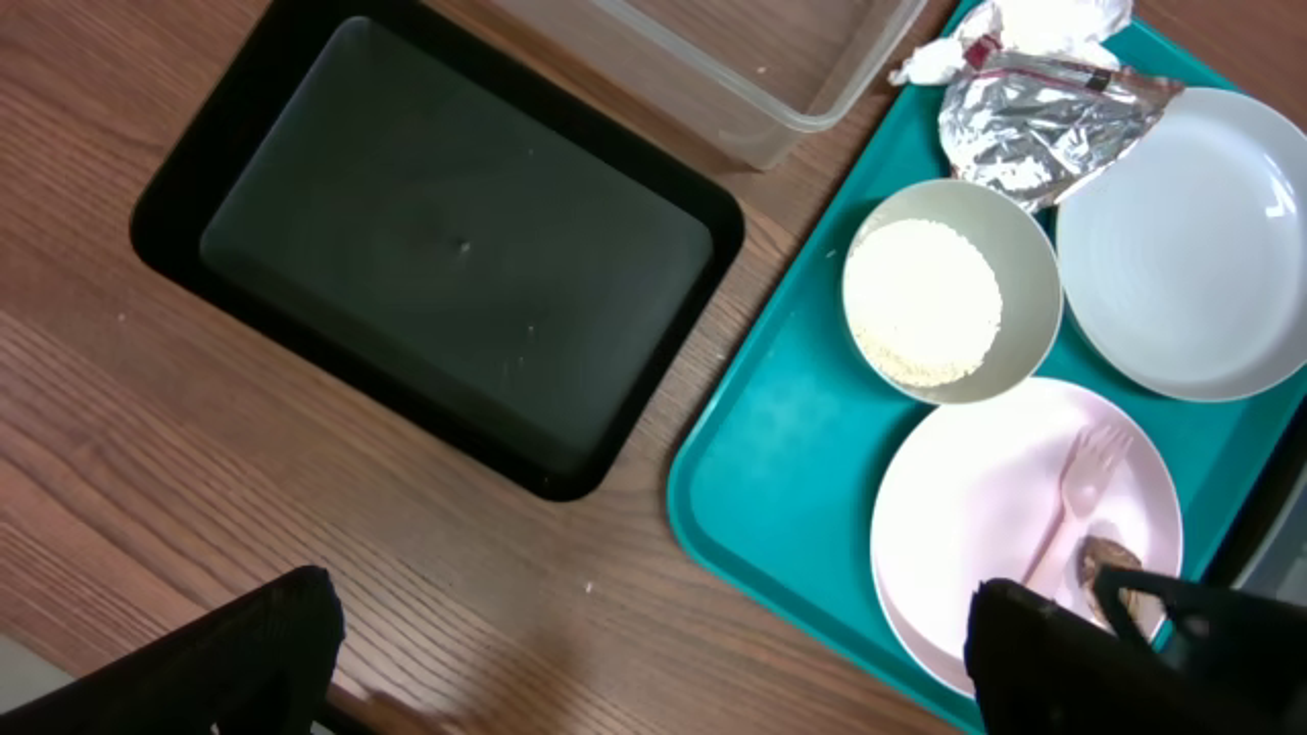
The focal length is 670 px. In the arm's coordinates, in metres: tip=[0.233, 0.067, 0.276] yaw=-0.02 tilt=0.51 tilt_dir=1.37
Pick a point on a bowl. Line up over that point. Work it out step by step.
Bowl: pixel (969, 207)
Going straight down, the gripper lands at: (604, 449)
Gap right in the image ~ 0.197 m
Gap up in the image ~ 0.135 m
Image right, in the arm's axes = (cos(yaw), sin(yaw)) = (cos(-0.02), sin(-0.02)) = (1.000, -0.020)
Image up, in the arm's axes = (-sin(yaw), cos(yaw)) = (0.020, 1.000)
Move = gap right * image right + gap up * image up = 0.197 * (1.000, -0.020) + 0.135 * (0.020, 1.000) = (0.200, 0.131) m
New position = tip + move = (0.233, 0.067) + (0.200, 0.131) = (0.433, 0.198) m
Distance to move = sqrt(0.200**2 + 0.131**2) = 0.239 m
Already lined up (within 0.02 m)? 0.239 >= 0.02, so no
